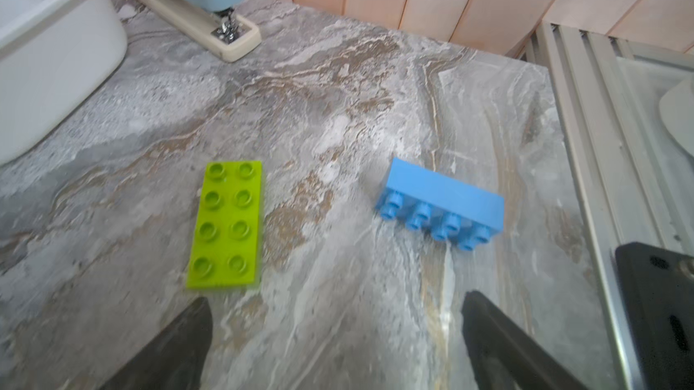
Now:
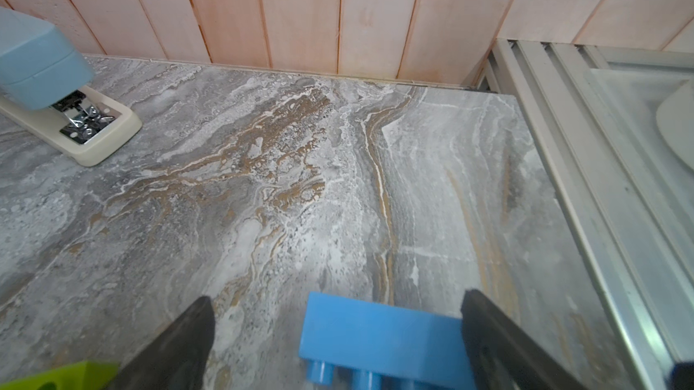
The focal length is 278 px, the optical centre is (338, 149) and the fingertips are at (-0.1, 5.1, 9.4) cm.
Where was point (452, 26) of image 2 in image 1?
[506, 4]
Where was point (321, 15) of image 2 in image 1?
out of view
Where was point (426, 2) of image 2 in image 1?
out of view
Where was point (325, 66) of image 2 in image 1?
[390, 23]
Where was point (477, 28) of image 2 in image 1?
[527, 8]
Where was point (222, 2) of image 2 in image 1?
out of view
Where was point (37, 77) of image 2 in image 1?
out of view
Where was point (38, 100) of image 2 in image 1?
[218, 5]
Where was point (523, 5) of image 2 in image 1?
out of view
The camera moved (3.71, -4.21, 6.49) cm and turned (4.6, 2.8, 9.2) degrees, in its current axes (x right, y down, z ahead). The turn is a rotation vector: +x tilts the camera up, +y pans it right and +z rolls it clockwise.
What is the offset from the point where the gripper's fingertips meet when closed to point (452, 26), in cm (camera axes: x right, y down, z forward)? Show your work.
Match in image 1: (506, 4)
Lens distortion: small, but non-square pixels can throw off triangulation
Estimated depth ≈ 25.0 cm
Right of the camera ≈ 10.3 cm
Down from the camera ≈ -10.4 cm
From the fingertips = (right, down, depth) - fingertips = (10.3, -10.4, 25.0) - (-0.1, 5.1, 9.4) = (10.4, -15.5, 15.6) cm
Between the fingers? no
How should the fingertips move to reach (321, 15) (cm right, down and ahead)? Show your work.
Match in image 1: out of view, so can't triangulate
Estimated depth ≈ 25.3 cm
Right of the camera ≈ -1.5 cm
Down from the camera ≈ -11.4 cm
From the fingertips = (right, down, depth) - fingertips = (-1.5, -11.4, 25.3) - (-0.1, 5.1, 9.4) = (-1.4, -16.5, 15.9) cm
Between the fingers? no
